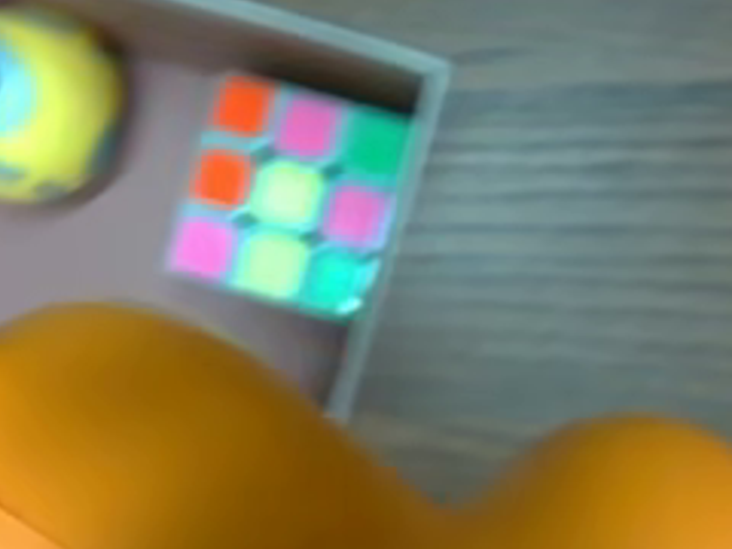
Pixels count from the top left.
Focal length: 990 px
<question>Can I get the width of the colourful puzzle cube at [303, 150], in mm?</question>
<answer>55 mm</answer>
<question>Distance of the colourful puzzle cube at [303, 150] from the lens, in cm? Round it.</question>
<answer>27 cm</answer>
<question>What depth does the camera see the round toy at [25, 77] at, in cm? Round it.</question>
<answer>27 cm</answer>
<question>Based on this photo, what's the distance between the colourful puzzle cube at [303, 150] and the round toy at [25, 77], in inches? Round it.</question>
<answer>3 in</answer>
